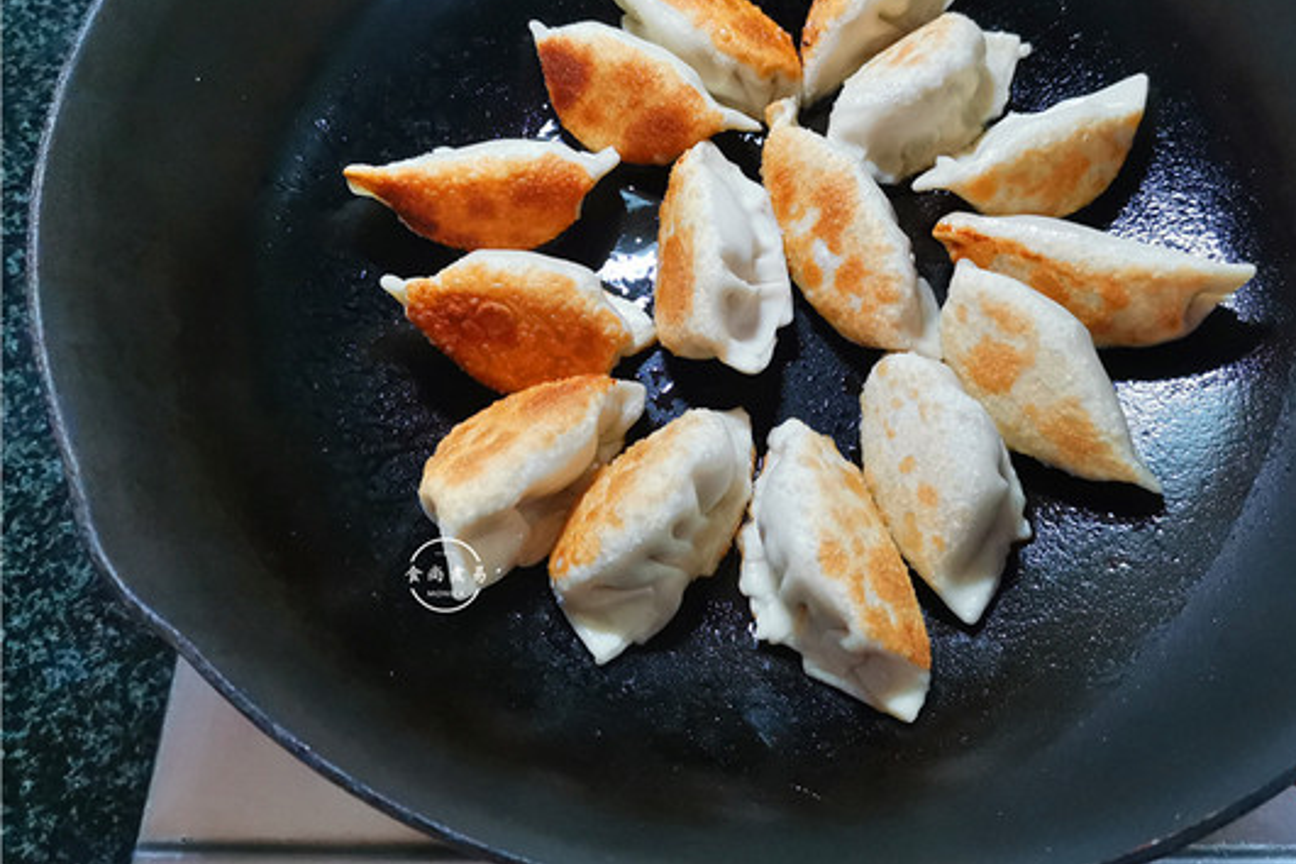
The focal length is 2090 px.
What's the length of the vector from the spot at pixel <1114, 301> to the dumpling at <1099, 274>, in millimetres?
8 mm

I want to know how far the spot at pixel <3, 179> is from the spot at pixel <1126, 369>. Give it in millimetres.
314 mm

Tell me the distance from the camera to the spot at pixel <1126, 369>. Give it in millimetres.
533 mm

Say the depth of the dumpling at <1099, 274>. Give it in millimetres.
518 mm

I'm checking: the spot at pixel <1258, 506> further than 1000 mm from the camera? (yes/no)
no

